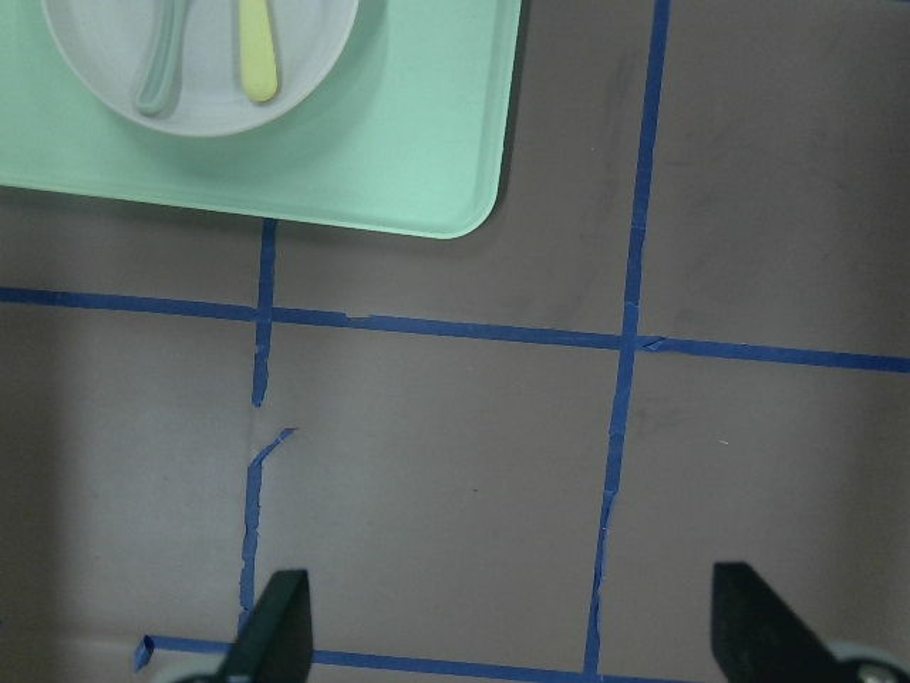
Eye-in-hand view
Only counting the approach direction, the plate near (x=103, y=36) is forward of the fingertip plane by twenty-nine centimetres.
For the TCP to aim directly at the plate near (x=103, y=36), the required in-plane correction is twenty-four centimetres to the left and twenty-three centimetres up.
